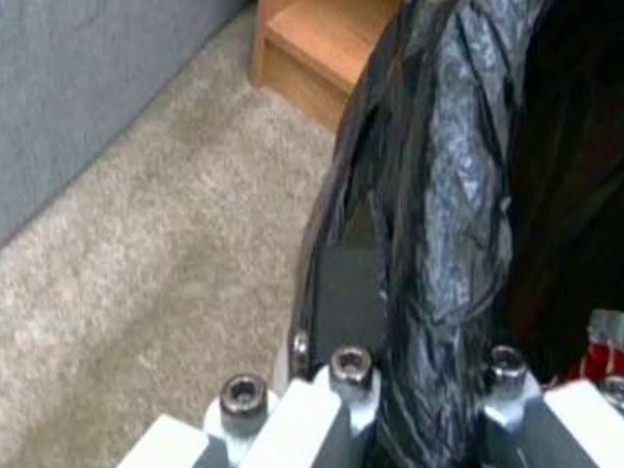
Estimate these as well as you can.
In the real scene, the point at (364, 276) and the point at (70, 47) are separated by forty-two centimetres, point to point.
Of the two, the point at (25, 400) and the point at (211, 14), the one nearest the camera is the point at (25, 400).
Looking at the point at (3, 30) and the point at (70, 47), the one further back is the point at (70, 47).
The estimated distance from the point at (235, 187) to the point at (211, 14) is eighteen centimetres.
